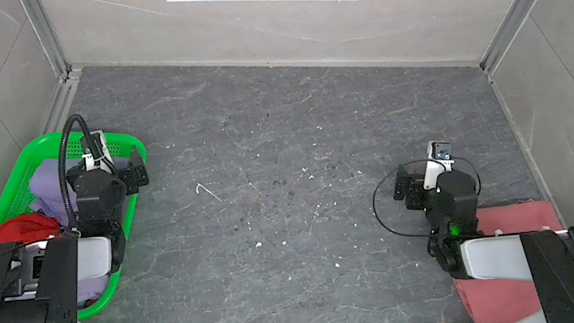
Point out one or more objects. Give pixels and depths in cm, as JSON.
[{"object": "folded pink t-shirt", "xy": [489, 303], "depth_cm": 80.3}, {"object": "red t-shirt in basket", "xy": [19, 229], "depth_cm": 82.1}, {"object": "green plastic basket", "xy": [15, 194], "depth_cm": 90.1}]
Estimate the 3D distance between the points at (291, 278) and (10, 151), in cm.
67.4
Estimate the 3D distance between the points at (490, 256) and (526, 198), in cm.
42.4
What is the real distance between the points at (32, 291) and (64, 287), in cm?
6.3
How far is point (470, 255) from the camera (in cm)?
67.1
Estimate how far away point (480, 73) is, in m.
1.247
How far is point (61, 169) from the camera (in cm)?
67.4
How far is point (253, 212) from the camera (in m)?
0.957
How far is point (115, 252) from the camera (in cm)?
71.5
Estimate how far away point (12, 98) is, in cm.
102.5
